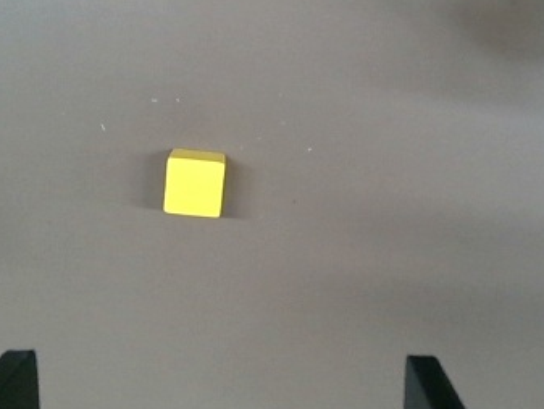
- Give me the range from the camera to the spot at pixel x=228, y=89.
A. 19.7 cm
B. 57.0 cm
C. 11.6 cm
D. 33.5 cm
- B.
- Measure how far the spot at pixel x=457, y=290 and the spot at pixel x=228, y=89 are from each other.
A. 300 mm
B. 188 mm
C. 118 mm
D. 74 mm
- A.
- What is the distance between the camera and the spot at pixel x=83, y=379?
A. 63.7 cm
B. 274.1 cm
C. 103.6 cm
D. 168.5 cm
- A.
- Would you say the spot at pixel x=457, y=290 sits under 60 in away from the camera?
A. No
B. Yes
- B.
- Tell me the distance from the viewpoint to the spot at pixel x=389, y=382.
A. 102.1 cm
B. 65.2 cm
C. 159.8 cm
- B.
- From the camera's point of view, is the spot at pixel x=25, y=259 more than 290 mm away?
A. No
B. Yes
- B.
